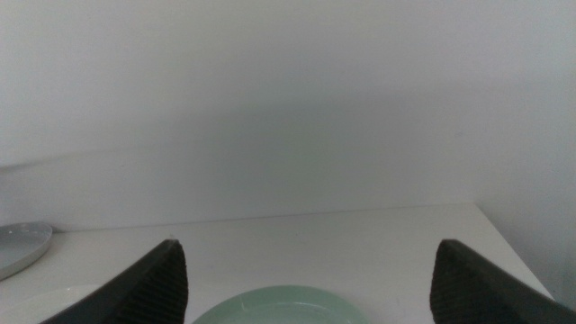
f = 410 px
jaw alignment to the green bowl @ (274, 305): 1 inch left / 9 inches down
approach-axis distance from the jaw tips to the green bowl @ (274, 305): 10 inches
